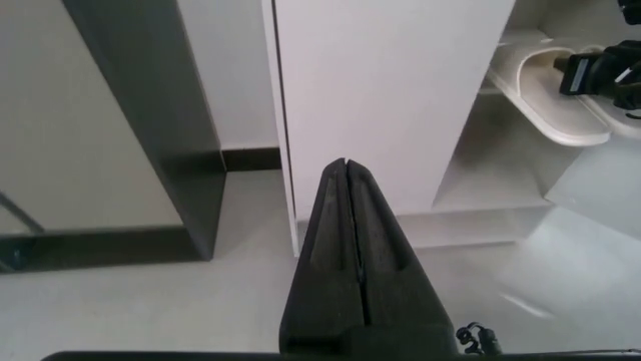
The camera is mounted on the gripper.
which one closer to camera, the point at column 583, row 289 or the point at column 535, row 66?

The point at column 535, row 66

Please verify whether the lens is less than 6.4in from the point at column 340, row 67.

No

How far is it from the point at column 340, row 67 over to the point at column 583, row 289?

~25.7in

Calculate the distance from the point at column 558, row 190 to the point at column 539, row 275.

~7.9in

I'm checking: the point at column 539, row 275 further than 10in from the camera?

Yes

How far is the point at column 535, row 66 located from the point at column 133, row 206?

~23.7in

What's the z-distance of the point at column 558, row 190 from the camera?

~21.9in

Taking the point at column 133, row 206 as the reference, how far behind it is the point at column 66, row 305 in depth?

~3.7in

